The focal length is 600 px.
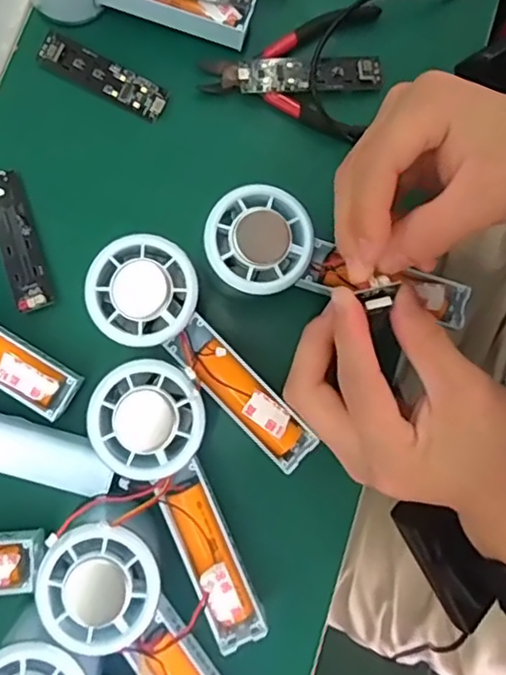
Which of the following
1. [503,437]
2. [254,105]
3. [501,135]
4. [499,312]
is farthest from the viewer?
[499,312]

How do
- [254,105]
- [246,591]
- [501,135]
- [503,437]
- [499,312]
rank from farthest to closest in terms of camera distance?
1. [499,312]
2. [254,105]
3. [246,591]
4. [503,437]
5. [501,135]

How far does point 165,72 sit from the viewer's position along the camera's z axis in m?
0.364

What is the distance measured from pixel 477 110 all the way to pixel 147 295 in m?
0.178

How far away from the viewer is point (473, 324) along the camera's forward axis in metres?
0.487

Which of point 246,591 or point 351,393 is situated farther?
point 246,591

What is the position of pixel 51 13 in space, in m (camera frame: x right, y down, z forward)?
(-0.133, -0.213, 0.360)

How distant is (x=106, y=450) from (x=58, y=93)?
22.9 centimetres

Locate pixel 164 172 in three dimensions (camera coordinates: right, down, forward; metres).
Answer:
(-0.059, -0.109, 0.376)

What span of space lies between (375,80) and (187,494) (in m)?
0.271

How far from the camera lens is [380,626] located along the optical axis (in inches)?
21.11

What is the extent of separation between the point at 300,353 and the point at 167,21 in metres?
0.232

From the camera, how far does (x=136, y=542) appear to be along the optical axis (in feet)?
0.996

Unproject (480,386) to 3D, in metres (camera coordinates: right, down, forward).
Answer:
(0.103, 0.020, 0.288)

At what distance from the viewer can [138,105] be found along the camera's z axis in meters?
0.367

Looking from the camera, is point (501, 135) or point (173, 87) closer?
point (501, 135)

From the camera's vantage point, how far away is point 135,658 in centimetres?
32.1

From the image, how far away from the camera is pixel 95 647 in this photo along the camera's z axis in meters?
0.301

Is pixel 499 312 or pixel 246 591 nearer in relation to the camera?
pixel 246 591

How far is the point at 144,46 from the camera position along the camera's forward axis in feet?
1.190

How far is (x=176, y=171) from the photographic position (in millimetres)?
377

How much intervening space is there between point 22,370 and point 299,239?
0.548 ft

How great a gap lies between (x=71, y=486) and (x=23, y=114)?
232 millimetres
